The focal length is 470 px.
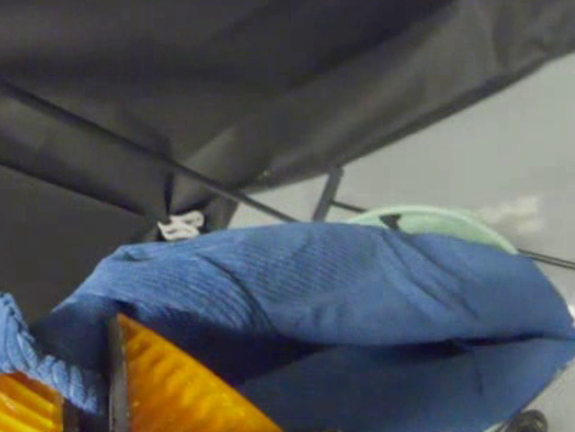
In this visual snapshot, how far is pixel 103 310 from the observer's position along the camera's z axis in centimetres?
14.1

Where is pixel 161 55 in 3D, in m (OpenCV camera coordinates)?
(-0.192, -0.292, 0.676)

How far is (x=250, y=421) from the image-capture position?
10.0 centimetres

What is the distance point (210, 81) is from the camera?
770 millimetres

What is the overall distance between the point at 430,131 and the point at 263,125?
1.221 ft

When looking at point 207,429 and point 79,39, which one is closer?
point 207,429

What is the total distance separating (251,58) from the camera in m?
0.739

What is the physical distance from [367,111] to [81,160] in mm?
604

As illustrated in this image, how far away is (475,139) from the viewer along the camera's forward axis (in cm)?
88.8

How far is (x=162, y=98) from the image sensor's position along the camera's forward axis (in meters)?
0.784

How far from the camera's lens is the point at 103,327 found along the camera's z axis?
5.30 inches

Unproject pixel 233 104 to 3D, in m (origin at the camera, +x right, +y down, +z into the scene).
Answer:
(-0.099, -0.240, 0.854)

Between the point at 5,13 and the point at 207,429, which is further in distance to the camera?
the point at 5,13

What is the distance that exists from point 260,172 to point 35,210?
544 mm

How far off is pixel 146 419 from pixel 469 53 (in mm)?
895

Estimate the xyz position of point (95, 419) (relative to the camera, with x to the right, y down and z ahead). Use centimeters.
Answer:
(-4.0, 5.9, 9.7)

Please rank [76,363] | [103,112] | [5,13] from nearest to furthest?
[76,363] < [5,13] < [103,112]

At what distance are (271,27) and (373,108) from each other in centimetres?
34.7

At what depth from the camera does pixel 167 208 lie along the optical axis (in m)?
1.057

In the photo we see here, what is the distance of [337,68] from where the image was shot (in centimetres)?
81.9

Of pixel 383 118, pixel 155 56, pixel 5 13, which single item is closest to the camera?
pixel 5 13

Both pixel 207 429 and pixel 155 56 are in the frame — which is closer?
pixel 207 429

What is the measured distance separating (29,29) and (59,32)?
0.154ft
